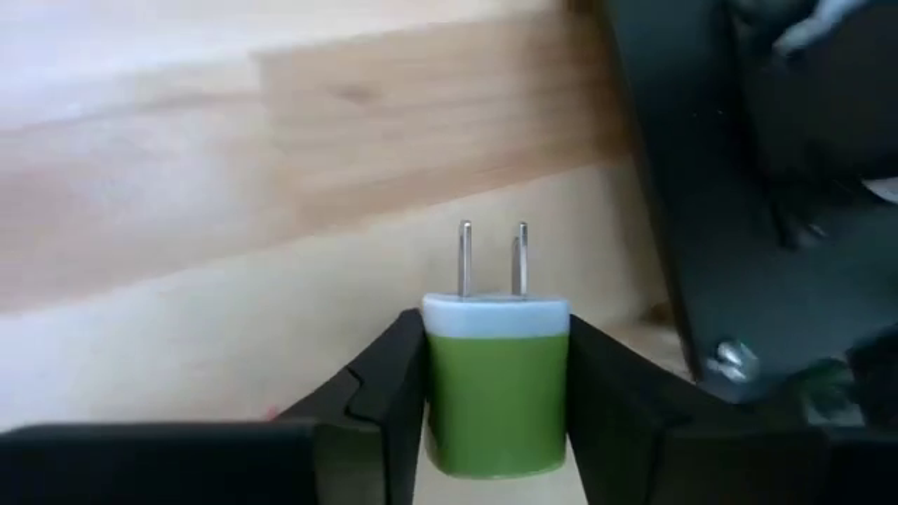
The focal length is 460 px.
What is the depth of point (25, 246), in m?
0.094
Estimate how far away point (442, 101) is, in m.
0.121
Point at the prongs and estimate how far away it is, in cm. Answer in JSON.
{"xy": [466, 261], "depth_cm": 12.0}
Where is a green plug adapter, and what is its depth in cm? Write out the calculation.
Location: (497, 393)
Endpoints: (430, 350), (568, 350)
Apparent size = 568 - 430 = 138 px
Real size: about 2.8 cm
Depth = focal length * real size / apparent size = 460 * 2.8 / 138 = 9.3 cm
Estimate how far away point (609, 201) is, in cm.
13.6
